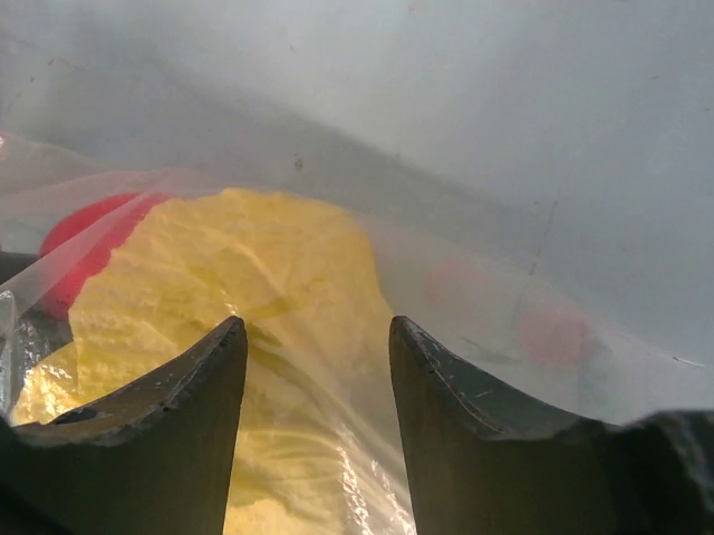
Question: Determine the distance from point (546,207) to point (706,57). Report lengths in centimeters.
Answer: 7

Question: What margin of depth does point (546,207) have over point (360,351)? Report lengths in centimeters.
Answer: 3

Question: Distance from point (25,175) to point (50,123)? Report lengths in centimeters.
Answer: 4

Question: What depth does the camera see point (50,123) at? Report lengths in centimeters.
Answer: 27

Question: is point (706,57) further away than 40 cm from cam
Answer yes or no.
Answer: no

